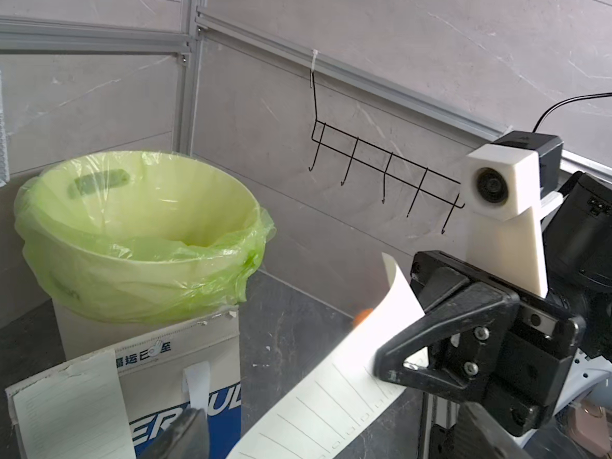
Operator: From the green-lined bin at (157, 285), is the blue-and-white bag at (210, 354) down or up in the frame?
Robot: down
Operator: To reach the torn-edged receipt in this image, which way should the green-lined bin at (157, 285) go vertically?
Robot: down
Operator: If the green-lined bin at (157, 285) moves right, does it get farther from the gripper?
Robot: No
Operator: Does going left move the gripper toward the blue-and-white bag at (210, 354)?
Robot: Yes
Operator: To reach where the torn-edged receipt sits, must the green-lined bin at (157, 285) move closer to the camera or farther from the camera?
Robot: closer
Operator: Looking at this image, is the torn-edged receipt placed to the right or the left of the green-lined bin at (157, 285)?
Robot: right
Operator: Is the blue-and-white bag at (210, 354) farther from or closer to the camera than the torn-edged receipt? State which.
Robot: farther
